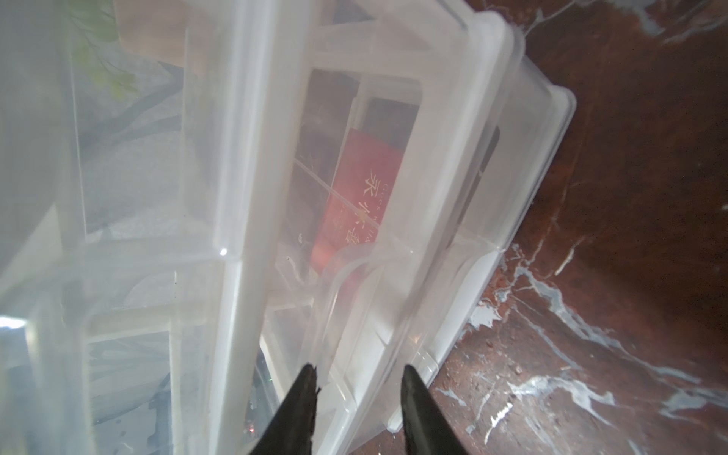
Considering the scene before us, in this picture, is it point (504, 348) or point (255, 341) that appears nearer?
point (255, 341)

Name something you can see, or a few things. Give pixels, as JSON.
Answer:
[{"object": "drawer", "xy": [454, 236]}, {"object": "red postcard", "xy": [354, 196]}]

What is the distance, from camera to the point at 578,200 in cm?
11.9

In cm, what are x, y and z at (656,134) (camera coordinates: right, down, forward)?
(11.9, -3.5, 10.1)

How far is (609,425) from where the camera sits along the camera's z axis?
110 mm

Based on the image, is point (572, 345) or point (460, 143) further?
point (572, 345)

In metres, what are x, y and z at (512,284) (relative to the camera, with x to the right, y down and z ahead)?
(0.086, 0.028, 0.140)

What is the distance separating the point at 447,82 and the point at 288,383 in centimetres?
21.0

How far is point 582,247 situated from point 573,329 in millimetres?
36

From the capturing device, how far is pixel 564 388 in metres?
0.122

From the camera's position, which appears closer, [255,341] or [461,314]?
[255,341]

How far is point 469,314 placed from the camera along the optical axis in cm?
15.7

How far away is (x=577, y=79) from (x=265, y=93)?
5.76 inches

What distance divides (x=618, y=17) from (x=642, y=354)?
0.132m

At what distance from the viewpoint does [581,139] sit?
0.119 m

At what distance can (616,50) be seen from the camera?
11.0 centimetres

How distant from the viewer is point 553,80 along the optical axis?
12.8 centimetres

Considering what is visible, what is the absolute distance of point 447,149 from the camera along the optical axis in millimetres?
90
